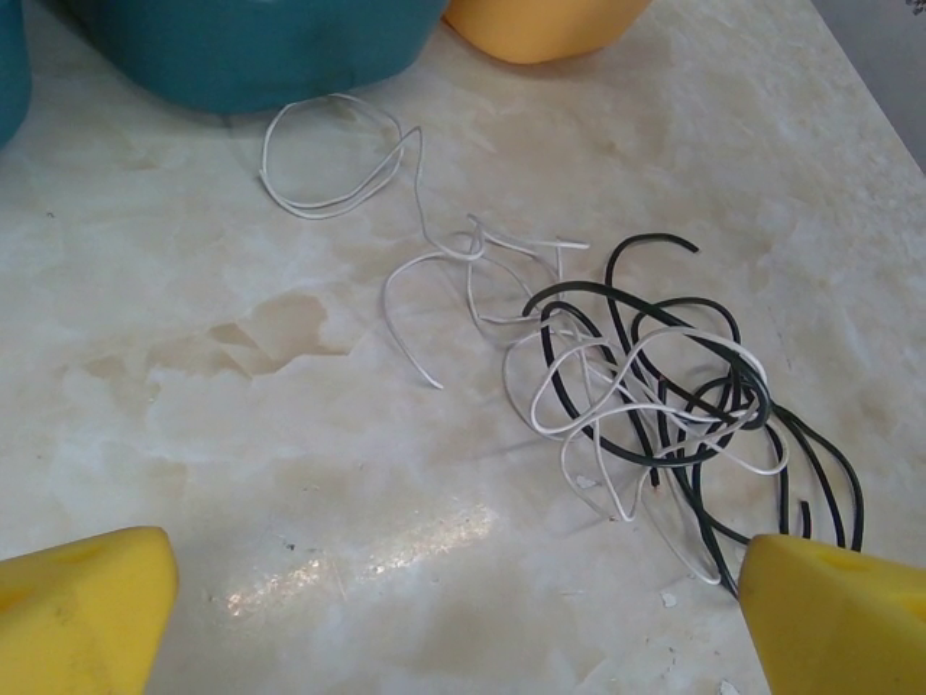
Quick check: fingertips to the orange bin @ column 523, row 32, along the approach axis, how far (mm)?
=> About 252 mm along the axis.
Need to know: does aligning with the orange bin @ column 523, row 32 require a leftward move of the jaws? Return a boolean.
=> False
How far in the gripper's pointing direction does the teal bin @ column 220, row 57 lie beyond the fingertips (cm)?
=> 13.6 cm.
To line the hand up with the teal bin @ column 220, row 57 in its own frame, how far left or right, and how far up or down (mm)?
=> Move the gripper 77 mm left and 78 mm up.
